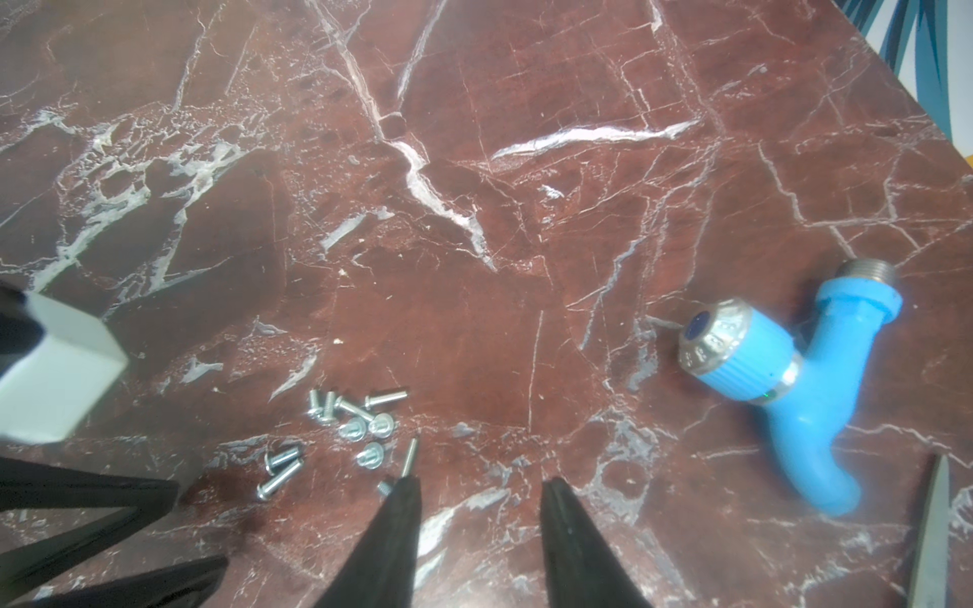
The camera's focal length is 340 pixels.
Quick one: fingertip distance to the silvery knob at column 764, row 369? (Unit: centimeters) The silvery knob at column 764, row 369 is 13cm away.
